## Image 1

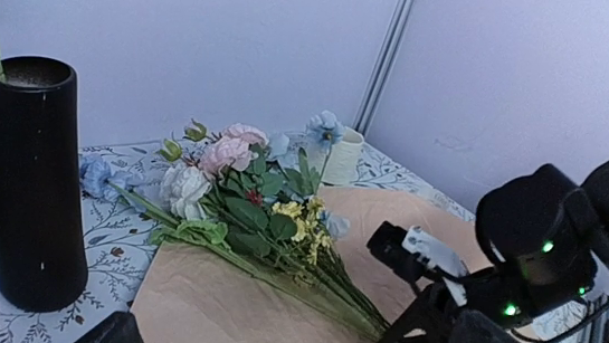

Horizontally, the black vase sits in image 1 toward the left.
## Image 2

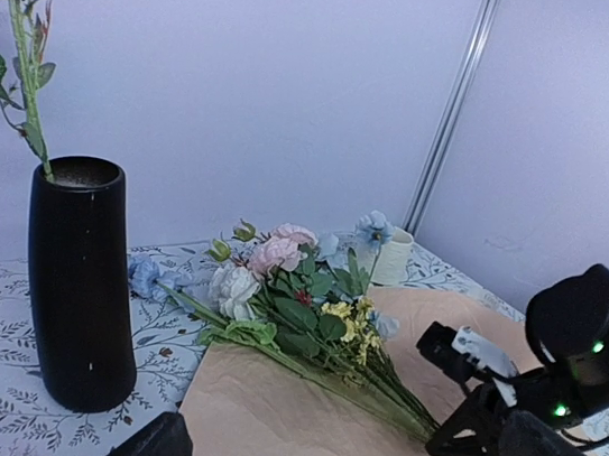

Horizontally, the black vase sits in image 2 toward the left.
